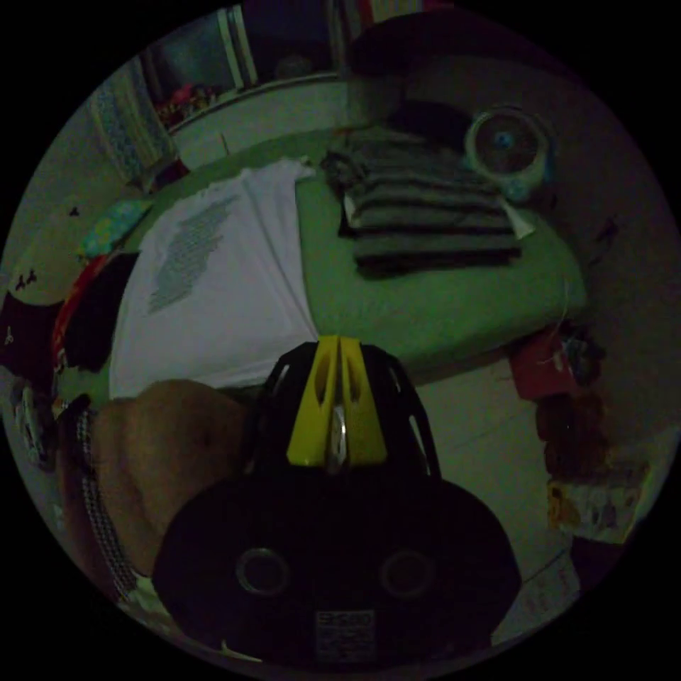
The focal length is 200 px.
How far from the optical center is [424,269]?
31.7cm

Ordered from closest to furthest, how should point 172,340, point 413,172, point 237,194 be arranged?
point 413,172, point 172,340, point 237,194

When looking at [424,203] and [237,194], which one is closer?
[424,203]

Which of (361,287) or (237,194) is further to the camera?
(237,194)

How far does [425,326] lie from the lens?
305 mm

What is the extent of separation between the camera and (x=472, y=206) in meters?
0.255

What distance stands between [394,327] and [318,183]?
1.747 ft

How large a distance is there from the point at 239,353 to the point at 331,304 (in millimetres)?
190

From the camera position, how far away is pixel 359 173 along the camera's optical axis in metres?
0.274

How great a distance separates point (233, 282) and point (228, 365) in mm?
187

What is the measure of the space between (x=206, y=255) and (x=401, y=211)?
494 millimetres

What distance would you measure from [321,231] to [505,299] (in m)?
0.402

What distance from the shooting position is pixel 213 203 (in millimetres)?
560

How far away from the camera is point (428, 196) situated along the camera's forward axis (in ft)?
0.830

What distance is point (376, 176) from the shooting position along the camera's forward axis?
0.255m

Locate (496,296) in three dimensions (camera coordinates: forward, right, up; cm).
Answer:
(29.9, 28.4, 9.3)

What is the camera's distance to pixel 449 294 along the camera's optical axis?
0.998 feet

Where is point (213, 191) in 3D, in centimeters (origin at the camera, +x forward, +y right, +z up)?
(61.6, -57.5, 69.4)

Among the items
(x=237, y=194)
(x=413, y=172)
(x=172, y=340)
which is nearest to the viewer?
(x=413, y=172)

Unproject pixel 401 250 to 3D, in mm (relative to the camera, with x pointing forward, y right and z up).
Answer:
(278, 90, 147)

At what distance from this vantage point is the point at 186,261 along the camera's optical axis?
44.4cm

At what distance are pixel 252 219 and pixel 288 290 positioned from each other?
12.05 inches

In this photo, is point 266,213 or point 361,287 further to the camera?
point 266,213
